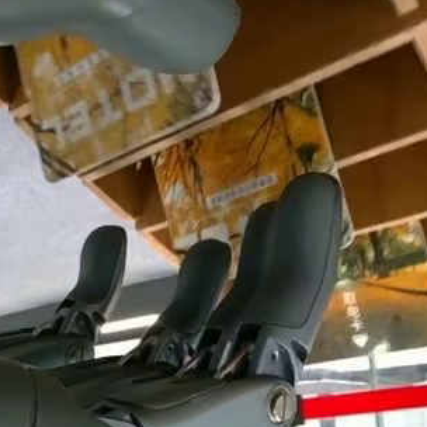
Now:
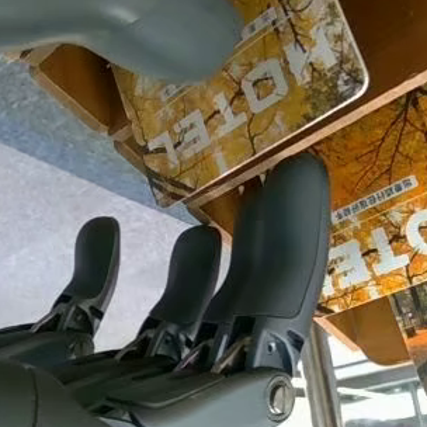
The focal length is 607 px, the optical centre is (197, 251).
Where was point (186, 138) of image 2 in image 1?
[73, 123]
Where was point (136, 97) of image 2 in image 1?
[35, 78]
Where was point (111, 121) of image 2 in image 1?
[11, 98]
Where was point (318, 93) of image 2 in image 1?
[178, 103]
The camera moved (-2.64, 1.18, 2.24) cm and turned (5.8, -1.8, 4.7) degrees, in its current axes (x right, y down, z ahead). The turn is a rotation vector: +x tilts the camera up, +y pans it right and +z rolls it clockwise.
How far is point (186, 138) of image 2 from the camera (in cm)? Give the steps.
In image 1: (73, 123)
Lens distortion: small
With the camera's turn undone = (73, 123) rotated by (-5.8, 1.8, -4.7) degrees = (87, 196)
Disparity in x = 87 - 186 = -99 px
Pixels from centre = 87 - 197 = -110 px
Depth = (focal length * move right - pixels from centre * move ahead) / disparity = (607 * (-2.64) - (-110) * 2.24) / (-99) = (-1602.48 - (-246.4)) / (-99) = -1356.08 / (-99) = 13.7 cm
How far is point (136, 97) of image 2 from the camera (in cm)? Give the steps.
In image 1: (35, 78)
Lens distortion: small
With the camera's turn undone = (35, 78) rotated by (-5.8, 1.8, -4.7) degrees = (48, 156)
Disparity in x = 48 - 136 = -88 px
Pixels from centre = 48 - 197 = -149 px
Depth = (focal length * move right - pixels from centre * move ahead) / disparity = (607 * (-2.64) - (-149) * 2.24) / (-88) = (-1602.48 - (-333.76)) / (-88) = -1268.72 / (-88) = 14.4 cm
